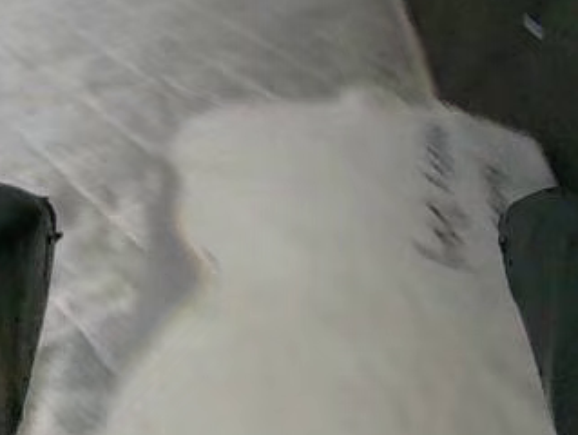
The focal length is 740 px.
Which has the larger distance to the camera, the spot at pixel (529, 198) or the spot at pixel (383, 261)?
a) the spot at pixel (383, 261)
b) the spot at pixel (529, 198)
a) the spot at pixel (383, 261)
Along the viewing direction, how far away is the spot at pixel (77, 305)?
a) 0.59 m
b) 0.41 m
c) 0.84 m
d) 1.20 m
a) 0.59 m
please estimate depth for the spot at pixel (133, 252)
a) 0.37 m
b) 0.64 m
b) 0.64 m
